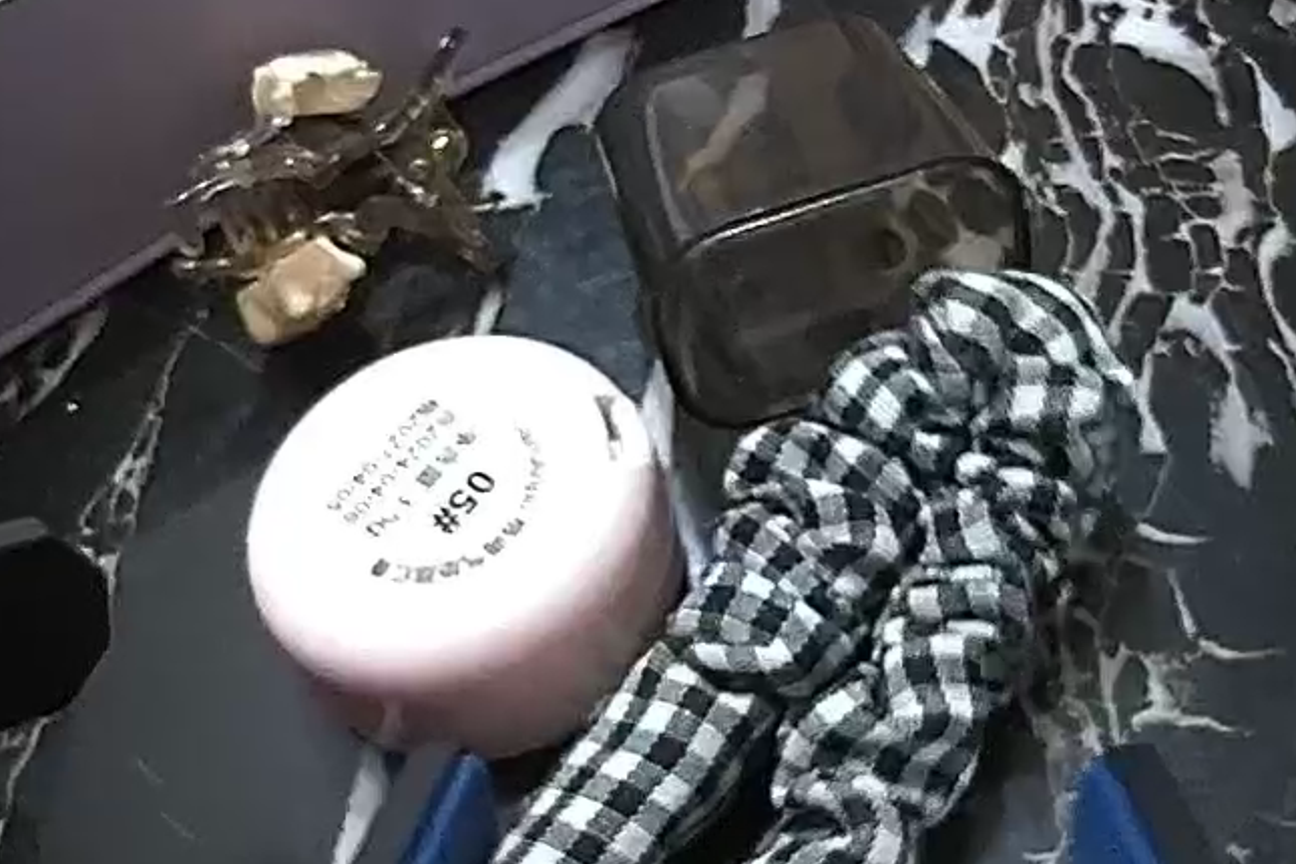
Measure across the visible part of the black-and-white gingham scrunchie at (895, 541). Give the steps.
Real size ≈ 3.3 cm
Opposite edges: (687, 595), (981, 749)
Size in pixels = √((981 - 687)² + (749 - 595)²) = 332 px
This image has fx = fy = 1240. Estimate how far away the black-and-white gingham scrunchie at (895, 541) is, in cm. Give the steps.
Depth = focal length · real size / size in pixels = 1240 · 3.3 / 332 = 12.3 cm
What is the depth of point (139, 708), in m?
0.144
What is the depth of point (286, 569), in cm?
12.9
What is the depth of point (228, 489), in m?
0.165
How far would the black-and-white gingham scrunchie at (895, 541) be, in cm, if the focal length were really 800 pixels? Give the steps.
Depth = focal length · real size / size in pixels = 800 · 3.3 / 332 = 8.0 cm
